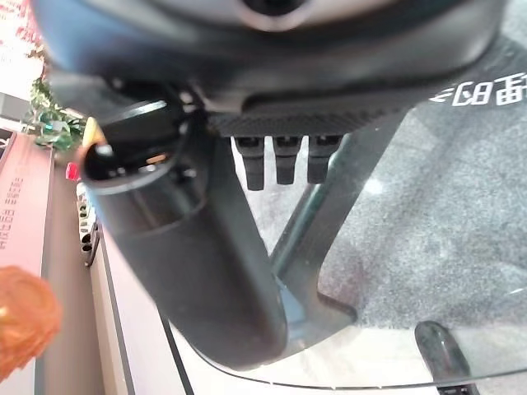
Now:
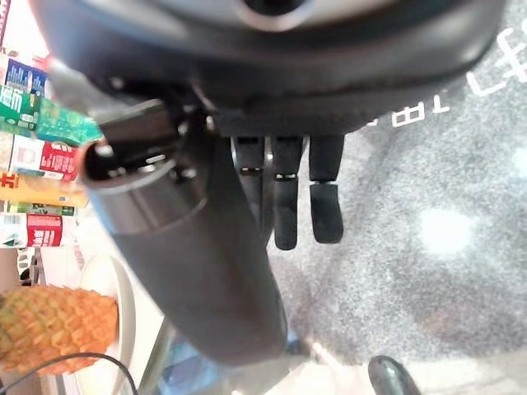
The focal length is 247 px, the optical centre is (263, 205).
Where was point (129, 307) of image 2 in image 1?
hidden
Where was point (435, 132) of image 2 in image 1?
[498, 129]
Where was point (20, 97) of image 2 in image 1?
hidden
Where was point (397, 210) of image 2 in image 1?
[455, 196]
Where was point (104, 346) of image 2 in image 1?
hidden
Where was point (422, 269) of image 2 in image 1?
[475, 248]
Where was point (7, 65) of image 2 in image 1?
hidden
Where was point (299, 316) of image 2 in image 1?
[349, 286]
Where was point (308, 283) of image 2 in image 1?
[360, 258]
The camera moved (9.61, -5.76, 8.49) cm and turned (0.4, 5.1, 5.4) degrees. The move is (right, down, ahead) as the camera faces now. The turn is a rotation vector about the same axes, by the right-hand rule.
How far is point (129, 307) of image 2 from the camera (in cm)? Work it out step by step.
Match in image 1: hidden, so can't triangulate
Depth by eye ≈ 24.9 cm
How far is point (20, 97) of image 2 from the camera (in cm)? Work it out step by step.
Match in image 1: hidden, so can't triangulate
Depth by eye ≈ 35.3 cm
